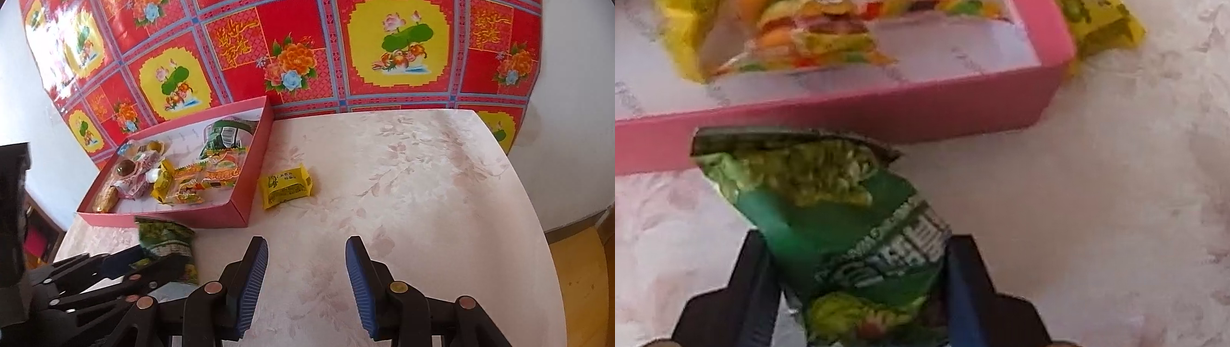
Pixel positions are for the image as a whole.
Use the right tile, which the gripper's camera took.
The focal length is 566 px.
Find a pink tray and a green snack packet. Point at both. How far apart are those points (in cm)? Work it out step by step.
Pink tray: at (620, 152), depth ≈ 13.1 cm
Green snack packet: at (851, 230), depth ≈ 10.8 cm
Difference in the image plane ≈ 5.9 cm
Depth difference = 13.1 - 10.8 = 2.3 cm
Total distance = √(difference in the image plane² + depth difference²) = √(5.9² + 2.3²) = 6.3 cm
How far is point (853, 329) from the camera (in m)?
0.105
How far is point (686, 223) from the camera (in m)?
0.139
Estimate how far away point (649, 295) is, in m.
0.127
